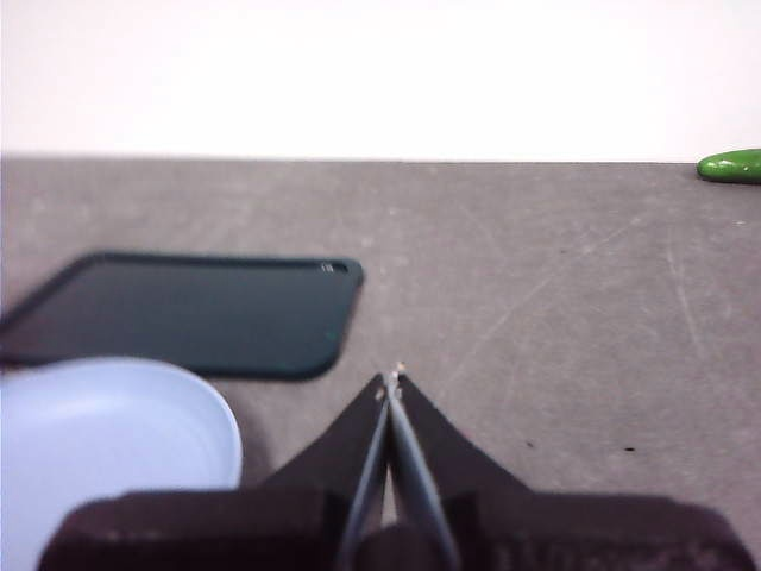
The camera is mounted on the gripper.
Check the distance from my fingertips to the plate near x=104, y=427. Use millimeters. Tell me briefly.
Distance from the fingertips to the plate: 266 mm.

